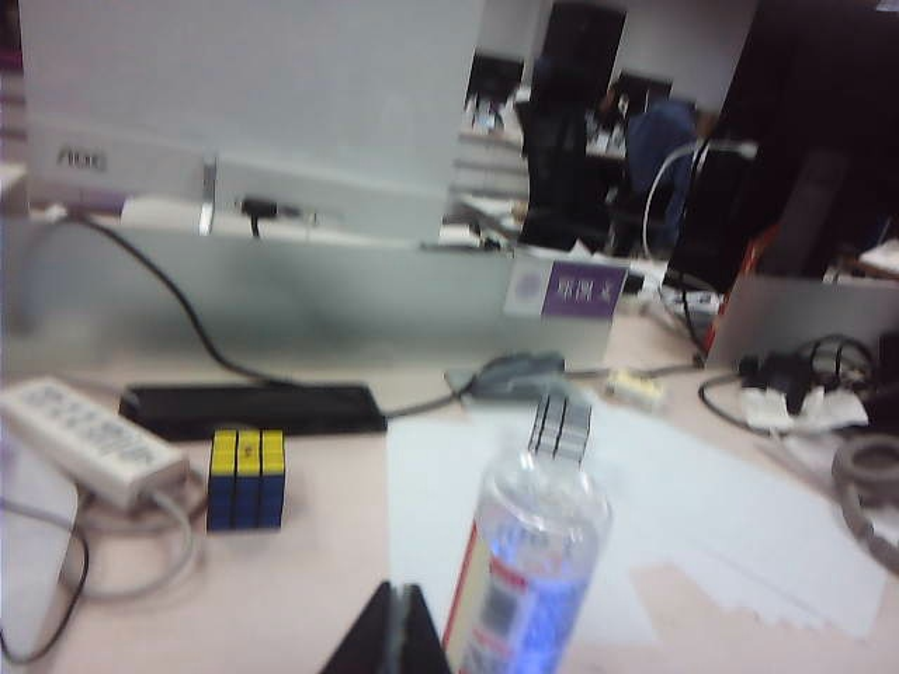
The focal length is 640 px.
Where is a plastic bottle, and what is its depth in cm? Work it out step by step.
Location: (544, 516)
Opposite edges: (467, 554), (587, 584)
Apparent size = sqrt((587 - 467)^2 + (584 - 554)^2) = 124 px
True size: about 5.8 cm
Distance from the camera = focal length * true size / apparent size = 640 * 5.8 / 124 = 29.9 cm
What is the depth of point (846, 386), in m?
1.03
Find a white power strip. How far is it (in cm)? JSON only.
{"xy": [107, 452], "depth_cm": 51.8}
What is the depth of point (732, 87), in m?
1.09
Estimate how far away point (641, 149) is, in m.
3.55
